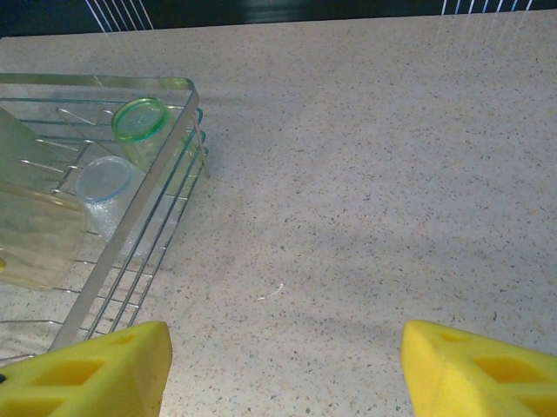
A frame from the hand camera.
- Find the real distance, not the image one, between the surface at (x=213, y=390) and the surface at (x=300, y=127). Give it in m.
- My estimate is 0.306 m.
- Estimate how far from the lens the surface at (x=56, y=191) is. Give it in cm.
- 42.9 cm or so.
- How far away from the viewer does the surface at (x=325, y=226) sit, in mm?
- 346 mm from the camera.
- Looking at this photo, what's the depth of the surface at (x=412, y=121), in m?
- That's 0.403 m.
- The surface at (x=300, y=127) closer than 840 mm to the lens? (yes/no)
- Yes
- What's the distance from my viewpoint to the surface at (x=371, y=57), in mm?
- Depth: 479 mm.
